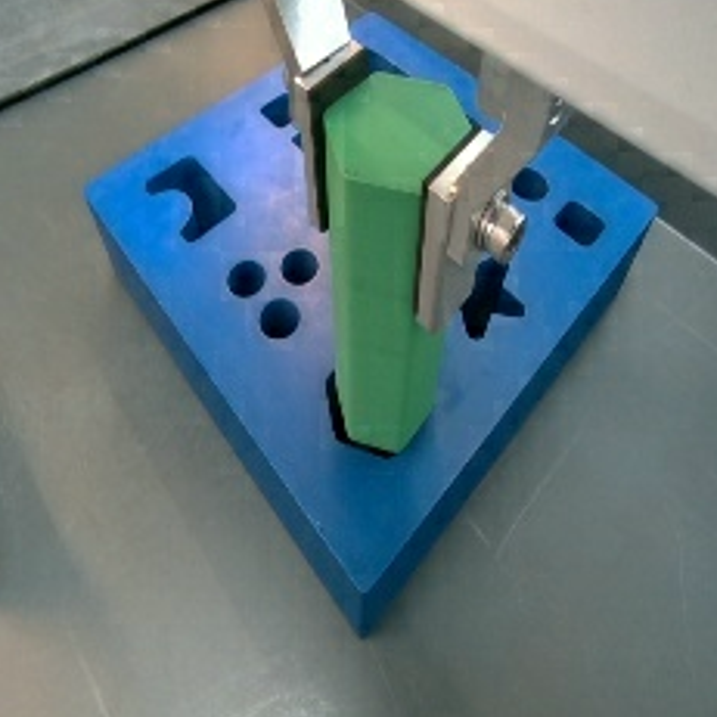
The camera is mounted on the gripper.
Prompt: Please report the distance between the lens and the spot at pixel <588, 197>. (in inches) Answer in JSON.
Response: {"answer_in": 10.6}

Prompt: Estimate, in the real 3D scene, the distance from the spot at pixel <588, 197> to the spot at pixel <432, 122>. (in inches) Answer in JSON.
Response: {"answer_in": 7.1}

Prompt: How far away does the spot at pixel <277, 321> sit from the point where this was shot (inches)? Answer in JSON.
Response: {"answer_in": 9.4}

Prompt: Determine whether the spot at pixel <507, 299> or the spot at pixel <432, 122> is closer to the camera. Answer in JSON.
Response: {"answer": "spot at pixel <432, 122>"}

